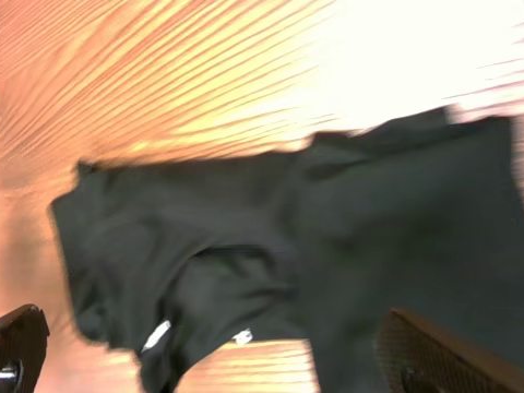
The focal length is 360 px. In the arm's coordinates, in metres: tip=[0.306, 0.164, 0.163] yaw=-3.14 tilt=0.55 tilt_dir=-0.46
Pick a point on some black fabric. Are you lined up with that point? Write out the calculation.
Black fabric: at (273, 243)
Going straight down, the gripper lands at: (326, 212)
Error right in the image ~ -0.034 m
Error up in the image ~ -0.027 m
Image right, in the arm's axes = (cos(yaw), sin(yaw)) = (cos(-3.14), sin(-3.14)) = (-1.000, -0.002)
Image up, in the arm's axes = (-sin(yaw), cos(yaw)) = (0.002, -1.000)
Move = error right * image right + error up * image up = -0.034 * (-1.000, -0.002) + (-0.027) * (0.002, -1.000) = (0.034, 0.027) m
Target = tip + move = (0.306, 0.164) + (0.034, 0.027) = (0.340, 0.191) m
Length of the move = sqrt(0.034**2 + 0.027**2) = 0.043 m
Lined up (within 0.02 m)? 0.043 >= 0.02, so no
